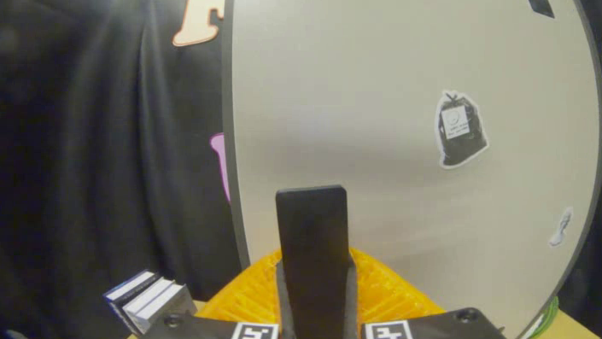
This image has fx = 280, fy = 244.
Prompt: Roughly how much farther back than the spot at pixel (363, 313) is the spot at pixel (195, 131)? Measure in cm.
Response: 63.1 cm.

Prompt: Find the depth of the spot at pixel (121, 75). Measure in cm.
Response: 64.7 cm.

Prompt: Quick one: depth of the spot at pixel (458, 125)? Measure in cm.
Response: 16.0 cm.

Prompt: From the camera, how far is the spot at pixel (421, 47)? Measure in cm.
Response: 15.3 cm.

Prompt: How far from the camera would you say the spot at pixel (452, 89) is? Measure in cm.
Response: 15.6 cm.

Prompt: how far away is the spot at pixel (443, 315) from the camera in this shot
Measure in cm.
Response: 6.9 cm.

